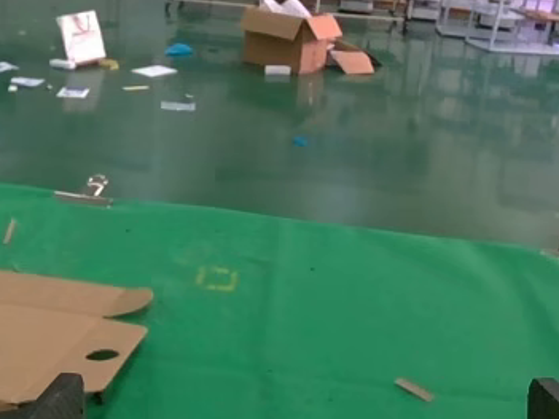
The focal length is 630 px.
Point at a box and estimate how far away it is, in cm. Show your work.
Position in the image: (277, 40)
Endpoints: (244, 38), (328, 45)
Size in the image = √((328 - 244)² + (45 - 38)²) = 84 px
Physical size ≈ 58.7 cm
Distance = focal length × physical size / size in the image = 630 × 58.7 / 84 = 440.2 cm
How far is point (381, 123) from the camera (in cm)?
364.3
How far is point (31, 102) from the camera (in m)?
3.472
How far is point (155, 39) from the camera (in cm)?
493.3
